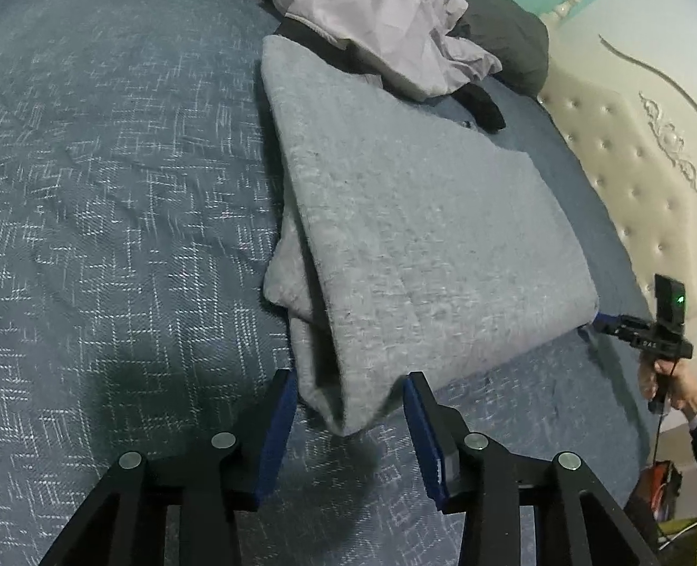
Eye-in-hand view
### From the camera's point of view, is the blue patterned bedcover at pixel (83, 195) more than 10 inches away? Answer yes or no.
no

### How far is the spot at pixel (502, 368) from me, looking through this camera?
I'd say 25.0 centimetres.

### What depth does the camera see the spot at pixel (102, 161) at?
Roughly 12.7 centimetres from the viewpoint.

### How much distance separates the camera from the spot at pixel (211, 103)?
Looks like 18.5 centimetres.

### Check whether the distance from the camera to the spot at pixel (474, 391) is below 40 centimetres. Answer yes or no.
yes

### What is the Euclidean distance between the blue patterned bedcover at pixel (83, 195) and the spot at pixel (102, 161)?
Looks like 2.5 centimetres.

